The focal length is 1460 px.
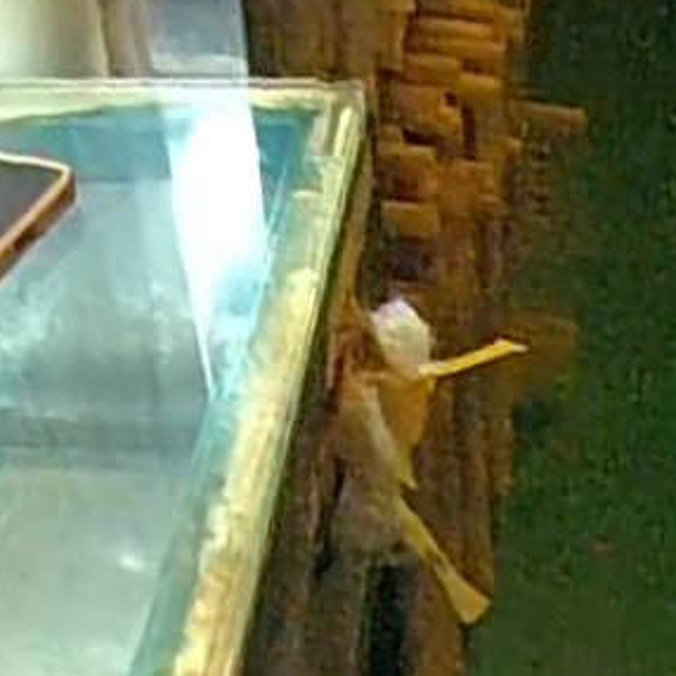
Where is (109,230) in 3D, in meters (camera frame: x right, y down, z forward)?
(-0.090, -0.042, 0.577)

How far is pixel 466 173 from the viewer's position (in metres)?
1.152

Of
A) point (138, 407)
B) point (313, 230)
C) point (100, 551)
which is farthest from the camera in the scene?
point (138, 407)

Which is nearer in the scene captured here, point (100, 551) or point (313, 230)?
point (313, 230)

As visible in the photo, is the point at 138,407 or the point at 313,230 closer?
the point at 313,230

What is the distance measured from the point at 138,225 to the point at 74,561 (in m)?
0.134

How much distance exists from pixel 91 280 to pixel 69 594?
0.425 ft

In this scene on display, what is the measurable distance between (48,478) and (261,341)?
0.784 feet

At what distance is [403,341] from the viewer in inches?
17.41

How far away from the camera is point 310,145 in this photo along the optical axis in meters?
0.494

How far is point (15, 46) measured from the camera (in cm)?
55.6

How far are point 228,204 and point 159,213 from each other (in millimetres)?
66

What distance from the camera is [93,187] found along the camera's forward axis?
559mm

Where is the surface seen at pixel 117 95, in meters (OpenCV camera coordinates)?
(-0.080, -0.087, 0.527)

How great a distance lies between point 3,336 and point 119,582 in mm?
143

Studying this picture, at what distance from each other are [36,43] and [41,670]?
23.5cm

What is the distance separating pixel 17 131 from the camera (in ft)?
1.774

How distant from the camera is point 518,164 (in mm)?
1293

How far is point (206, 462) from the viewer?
371 mm

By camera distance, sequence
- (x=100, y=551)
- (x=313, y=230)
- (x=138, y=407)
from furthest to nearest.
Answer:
(x=138, y=407) → (x=100, y=551) → (x=313, y=230)

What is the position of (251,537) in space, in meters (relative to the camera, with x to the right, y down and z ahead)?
(-0.021, 0.048, 0.350)

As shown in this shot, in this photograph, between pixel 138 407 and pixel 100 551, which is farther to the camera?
pixel 138 407

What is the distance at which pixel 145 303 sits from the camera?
2.014 feet
